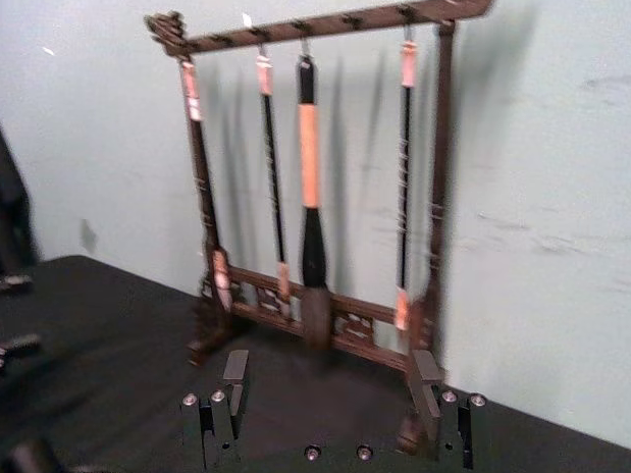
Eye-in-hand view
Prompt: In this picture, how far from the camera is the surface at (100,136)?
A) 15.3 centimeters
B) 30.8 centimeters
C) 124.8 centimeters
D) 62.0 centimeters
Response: D

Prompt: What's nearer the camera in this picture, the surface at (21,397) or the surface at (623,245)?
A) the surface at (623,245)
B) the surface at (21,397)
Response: A

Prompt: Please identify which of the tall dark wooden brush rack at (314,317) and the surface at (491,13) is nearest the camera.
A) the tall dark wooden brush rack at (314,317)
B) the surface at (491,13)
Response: B

